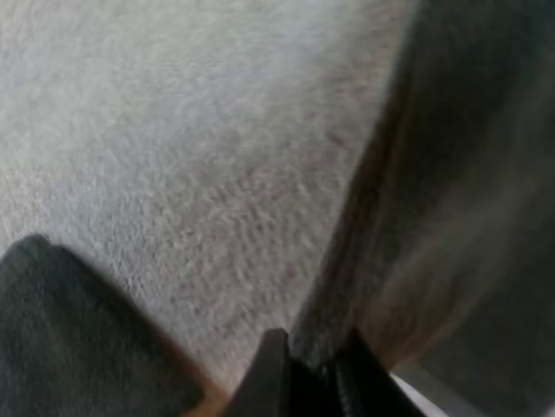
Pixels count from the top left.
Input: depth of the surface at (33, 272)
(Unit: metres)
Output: 0.300 metres
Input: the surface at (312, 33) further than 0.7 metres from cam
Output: No
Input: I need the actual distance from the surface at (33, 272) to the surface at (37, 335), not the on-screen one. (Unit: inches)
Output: 1.4 inches
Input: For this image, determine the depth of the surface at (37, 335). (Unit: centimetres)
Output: 30.3 centimetres
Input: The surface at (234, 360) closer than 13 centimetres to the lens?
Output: No
